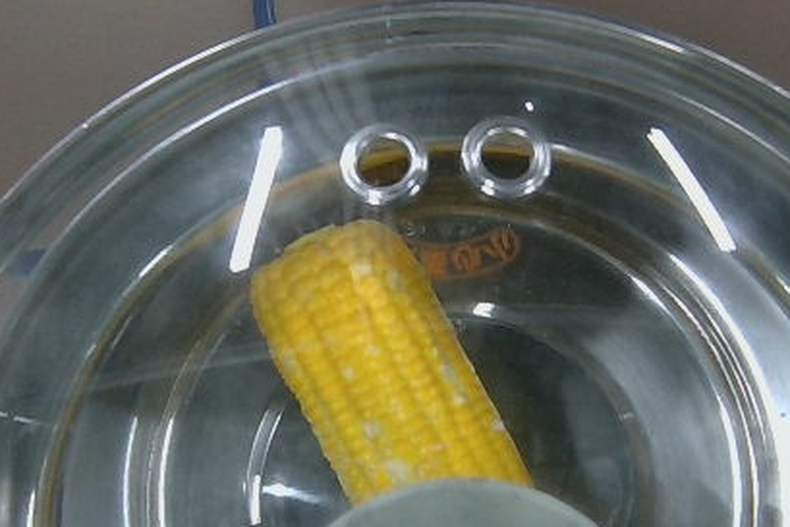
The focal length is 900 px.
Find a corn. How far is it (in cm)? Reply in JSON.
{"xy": [373, 361], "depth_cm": 23.9}
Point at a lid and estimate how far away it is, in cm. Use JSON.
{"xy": [725, 338], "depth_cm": 26.3}
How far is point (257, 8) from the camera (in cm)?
33.2
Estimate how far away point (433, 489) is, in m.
0.163
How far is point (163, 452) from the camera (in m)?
0.287
